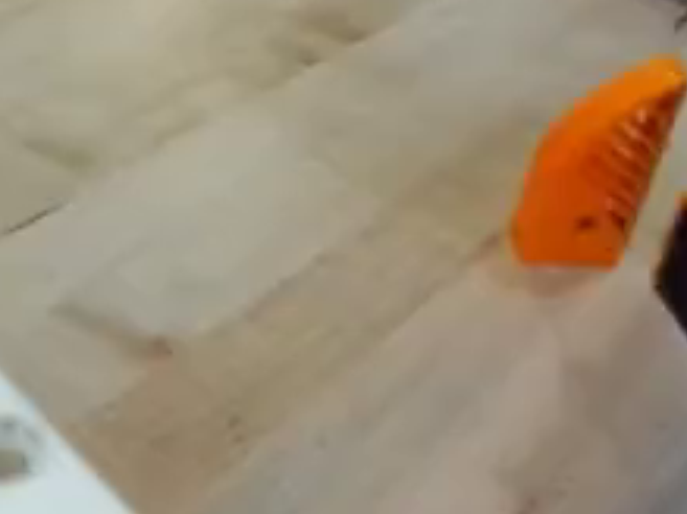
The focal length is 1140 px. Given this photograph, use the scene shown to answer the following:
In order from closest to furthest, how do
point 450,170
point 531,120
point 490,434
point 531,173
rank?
point 490,434 < point 531,173 < point 450,170 < point 531,120

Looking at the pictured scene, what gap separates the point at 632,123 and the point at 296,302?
0.138 m

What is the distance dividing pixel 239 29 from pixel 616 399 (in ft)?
0.913

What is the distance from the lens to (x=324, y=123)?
534 millimetres

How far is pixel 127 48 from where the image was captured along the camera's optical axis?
1.843 feet

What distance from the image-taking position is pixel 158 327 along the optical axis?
0.412 m

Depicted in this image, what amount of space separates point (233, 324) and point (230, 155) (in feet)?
0.355

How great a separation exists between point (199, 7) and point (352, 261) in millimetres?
214

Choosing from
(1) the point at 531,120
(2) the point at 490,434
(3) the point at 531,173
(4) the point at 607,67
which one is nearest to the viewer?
(2) the point at 490,434

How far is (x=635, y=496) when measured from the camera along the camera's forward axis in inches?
15.44

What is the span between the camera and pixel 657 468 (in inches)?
15.89

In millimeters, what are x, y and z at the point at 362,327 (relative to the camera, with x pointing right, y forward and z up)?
(6, 430, -26)

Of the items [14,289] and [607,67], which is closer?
[14,289]

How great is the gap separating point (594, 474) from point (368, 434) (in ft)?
0.239

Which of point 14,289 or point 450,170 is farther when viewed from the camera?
point 450,170

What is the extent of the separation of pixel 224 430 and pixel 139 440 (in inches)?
1.12

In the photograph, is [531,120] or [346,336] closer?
[346,336]

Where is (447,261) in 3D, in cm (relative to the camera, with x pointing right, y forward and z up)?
(4.0, 47.0, -0.1)

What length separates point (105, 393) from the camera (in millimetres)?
384

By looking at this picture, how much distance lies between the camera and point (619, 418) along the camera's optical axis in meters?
0.418

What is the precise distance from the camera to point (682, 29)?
2.165 feet

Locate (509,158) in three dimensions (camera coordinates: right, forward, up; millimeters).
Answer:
(73, 533, 45)

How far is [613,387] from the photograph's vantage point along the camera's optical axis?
430mm
